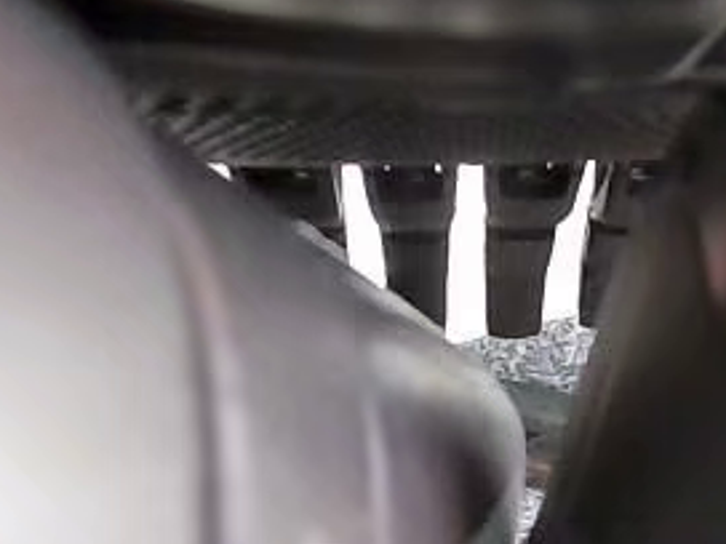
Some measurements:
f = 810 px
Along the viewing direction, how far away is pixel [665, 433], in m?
0.06 m
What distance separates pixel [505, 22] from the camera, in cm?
6 cm
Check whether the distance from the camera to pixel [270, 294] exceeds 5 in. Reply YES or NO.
NO
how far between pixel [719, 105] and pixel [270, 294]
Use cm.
4 cm
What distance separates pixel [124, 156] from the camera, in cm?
6 cm
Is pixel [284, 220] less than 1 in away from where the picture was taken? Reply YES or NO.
NO
